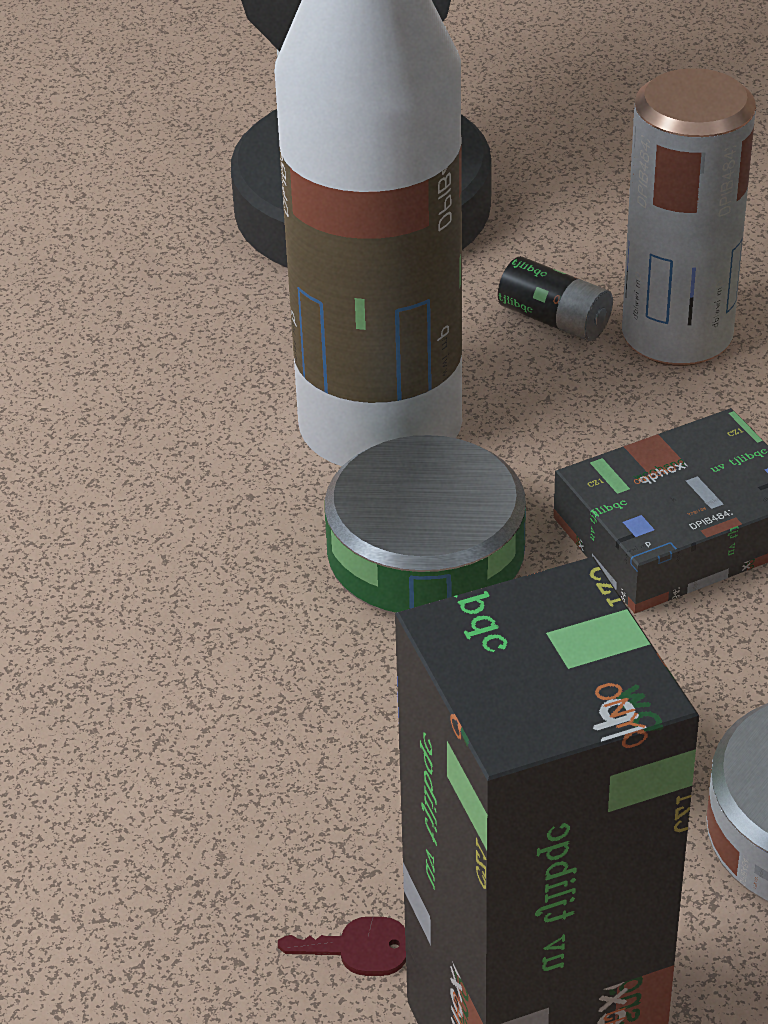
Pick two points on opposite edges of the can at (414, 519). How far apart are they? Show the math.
Actual size ≈ 8.6 cm
Opposite edges: (327, 545), (522, 489)
Apparent size = √((522 − 327)² + (545 − 489)²) = 203 px
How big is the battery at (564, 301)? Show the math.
Actual size ≈ 5.5 cm
Opposite edges: (502, 277), (608, 319)
Apparent size = √((608 − 502)² + (319 − 277)²) = 114 px
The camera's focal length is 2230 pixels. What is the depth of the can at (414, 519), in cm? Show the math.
Distance = focal length × actual size / apparent size = 2230 × 8.6 / 203 = 94.5 cm
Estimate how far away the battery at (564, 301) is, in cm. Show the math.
Distance = focal length × actual size / apparent size = 2230 × 5.5 / 114 = 107.6 cm
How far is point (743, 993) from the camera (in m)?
0.79
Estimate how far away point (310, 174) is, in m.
0.91
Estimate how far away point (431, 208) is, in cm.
91.9
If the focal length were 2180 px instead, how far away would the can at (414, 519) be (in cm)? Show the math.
Distance = focal length × actual size / apparent size = 2180 × 8.6 / 203 = 92.4 cm
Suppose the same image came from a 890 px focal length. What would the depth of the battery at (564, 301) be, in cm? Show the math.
Distance = focal length × actual size / apparent size = 890 × 5.5 / 114 = 42.9 cm
